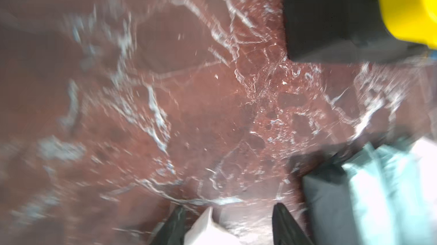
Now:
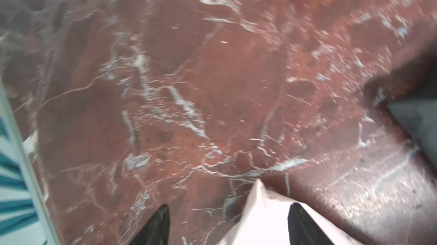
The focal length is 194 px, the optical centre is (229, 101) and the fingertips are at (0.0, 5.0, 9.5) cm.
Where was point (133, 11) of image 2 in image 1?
out of view
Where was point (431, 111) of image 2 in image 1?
[323, 188]
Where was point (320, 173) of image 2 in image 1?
[247, 214]
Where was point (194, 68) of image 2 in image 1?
[182, 83]
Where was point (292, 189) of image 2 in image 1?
[223, 223]
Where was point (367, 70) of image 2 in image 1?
[294, 147]
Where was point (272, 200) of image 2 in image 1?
[215, 229]
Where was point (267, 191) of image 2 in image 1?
[212, 220]
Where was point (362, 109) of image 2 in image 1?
[285, 172]
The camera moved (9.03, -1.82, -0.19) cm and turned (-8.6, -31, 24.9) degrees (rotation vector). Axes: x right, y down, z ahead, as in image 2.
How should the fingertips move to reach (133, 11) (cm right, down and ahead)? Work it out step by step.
Same point in image 1: out of view, so can't triangulate
Depth by eye ≈ 22.8 cm
Right of the camera ≈ -11.3 cm
Down from the camera ≈ -10.0 cm
From the fingertips = (right, down, depth) - fingertips = (-11.3, -10.0, 22.8) - (0.0, 5.0, 9.5) = (-11.3, -15.0, 13.3) cm
Would the fingertips close on that exact spot? no
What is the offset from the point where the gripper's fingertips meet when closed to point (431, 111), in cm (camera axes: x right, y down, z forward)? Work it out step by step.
Same point in image 1: (323, 188)
Lens distortion: small
Without the rotation = (323, 188) rotated by (8.6, 31, -24.9) degrees = (561, 94)
Shift in x = 561 - 431 = 130 px
Pixels from centre = 561 - 229 = 332 px
Depth = (focal length × move right - pixels from centre × move ahead) / shift = (194 × 9.03 - 332 × (-0.19)) / 130 = (1751.82 - (-63.08)) / 130 = 1814.9 / 130 = 14.0 cm
Right of the camera = (x - centre x) × depth / focal length = (431 - 229) × 14.0 / 194 = 14.6 cm
Down from the camera = (y - centre y) × depth / focal length = (111 - 101) × 14.0 / 194 = 0.7 cm
From the fingertips = (right, down, depth) - fingertips = (14.6, 0.7, 14.0) - (0.0, 5.0, 9.5) = (14.6, -4.3, 4.5) cm
Would the fingertips close on that exact spot? no
